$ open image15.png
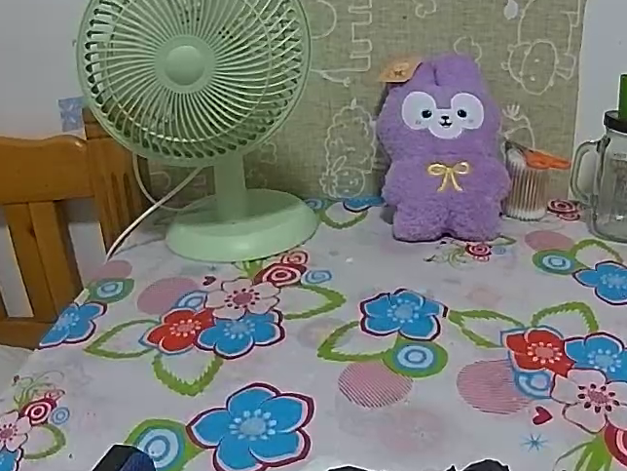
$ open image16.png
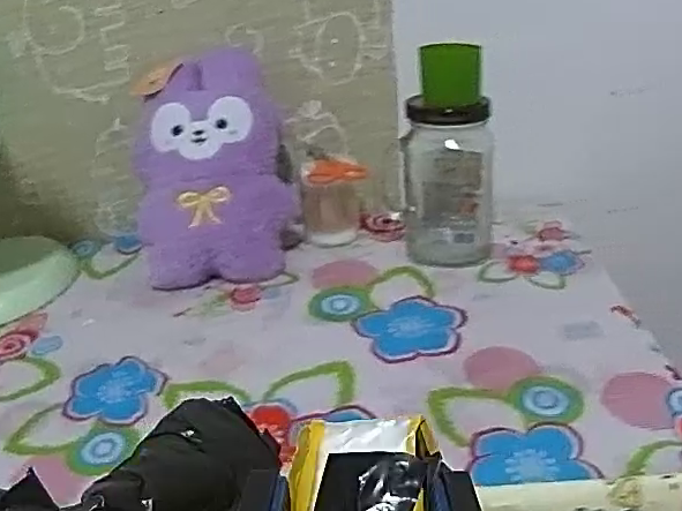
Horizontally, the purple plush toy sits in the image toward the left.
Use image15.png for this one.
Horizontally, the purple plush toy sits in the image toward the right.
